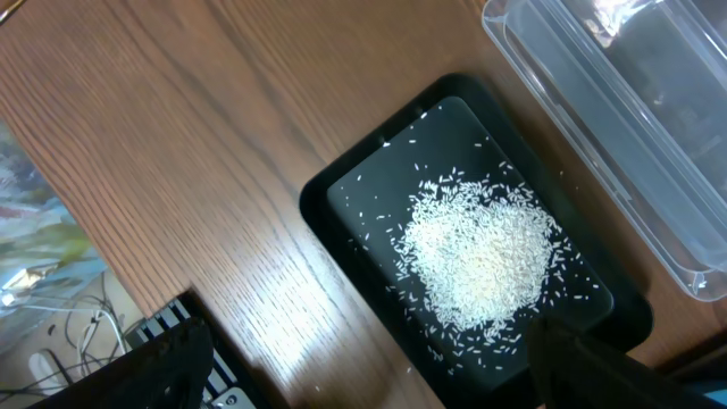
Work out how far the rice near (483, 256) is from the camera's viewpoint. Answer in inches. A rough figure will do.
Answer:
14 in
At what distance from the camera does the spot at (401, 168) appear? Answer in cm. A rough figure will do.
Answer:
35 cm
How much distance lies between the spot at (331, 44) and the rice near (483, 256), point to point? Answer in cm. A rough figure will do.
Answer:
25 cm
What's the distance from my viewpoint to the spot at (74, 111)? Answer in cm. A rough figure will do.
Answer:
39 cm
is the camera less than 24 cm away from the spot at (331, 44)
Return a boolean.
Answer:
false
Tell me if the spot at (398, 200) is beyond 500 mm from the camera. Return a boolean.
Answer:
false
